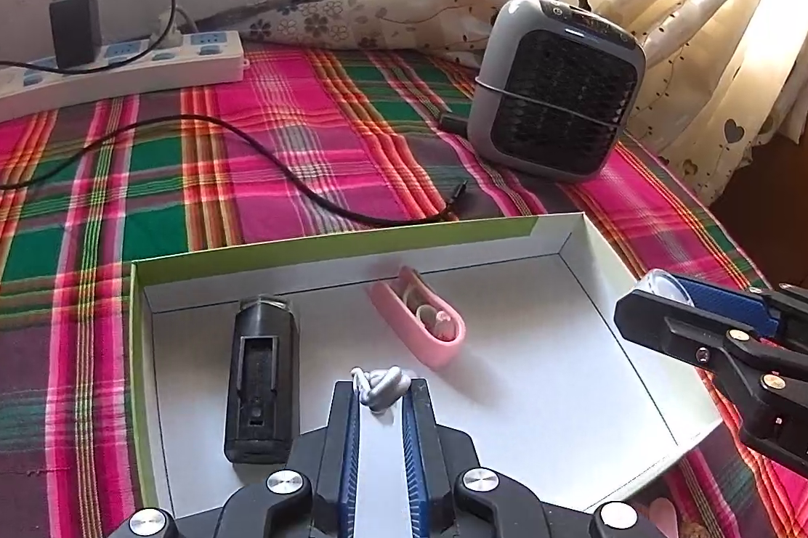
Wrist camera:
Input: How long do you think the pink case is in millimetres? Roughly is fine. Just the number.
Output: 46
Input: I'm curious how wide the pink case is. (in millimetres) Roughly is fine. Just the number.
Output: 25
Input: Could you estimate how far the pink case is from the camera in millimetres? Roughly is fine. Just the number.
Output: 189
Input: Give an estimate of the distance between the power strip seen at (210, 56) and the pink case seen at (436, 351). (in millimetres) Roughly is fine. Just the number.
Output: 305
